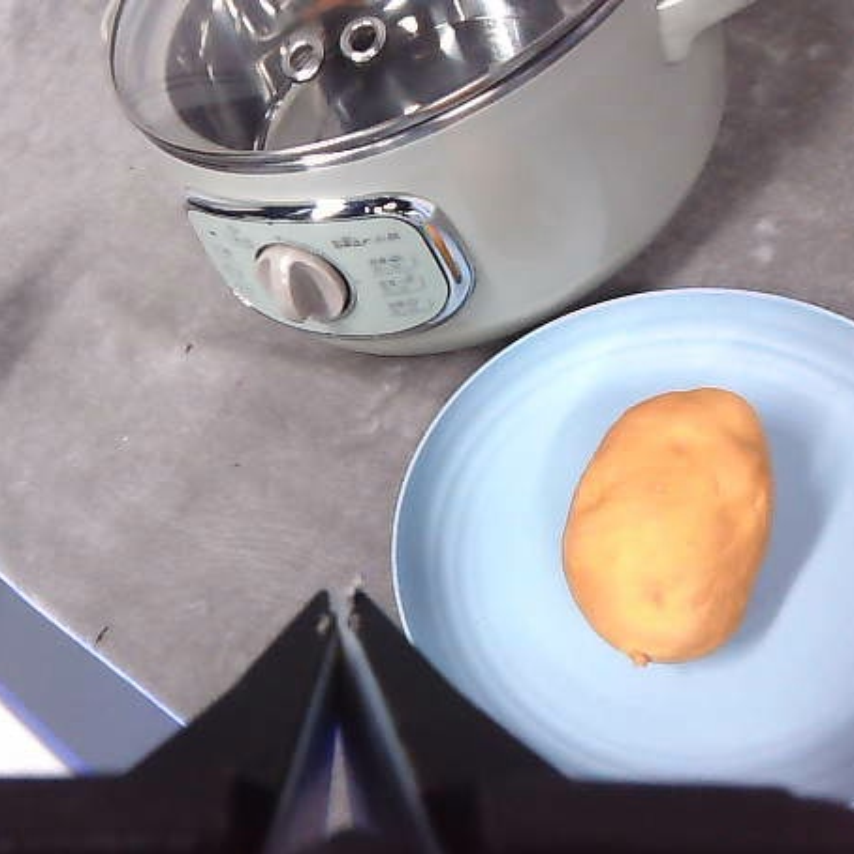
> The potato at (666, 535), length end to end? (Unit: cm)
Estimated 9.2cm.
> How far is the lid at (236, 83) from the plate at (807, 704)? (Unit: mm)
Roughly 357mm.
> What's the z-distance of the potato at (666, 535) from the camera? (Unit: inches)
The depth is 10.2in.
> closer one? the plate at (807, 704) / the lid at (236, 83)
The plate, it seems.
